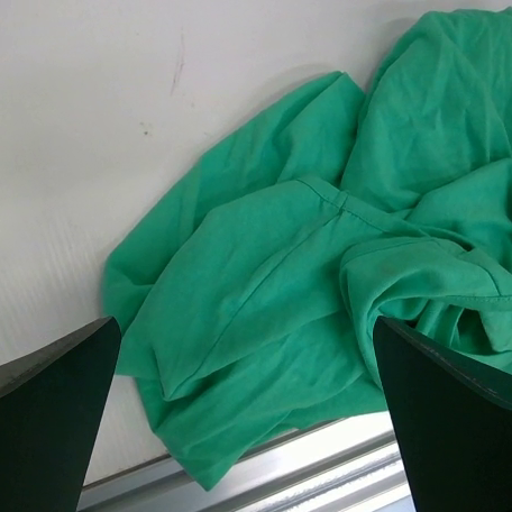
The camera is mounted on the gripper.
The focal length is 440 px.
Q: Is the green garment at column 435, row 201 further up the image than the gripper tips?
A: yes
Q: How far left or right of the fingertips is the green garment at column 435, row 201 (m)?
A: right by 0.110
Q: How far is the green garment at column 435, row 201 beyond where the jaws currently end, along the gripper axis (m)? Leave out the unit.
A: 0.115
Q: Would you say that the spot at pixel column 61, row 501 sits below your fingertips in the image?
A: yes
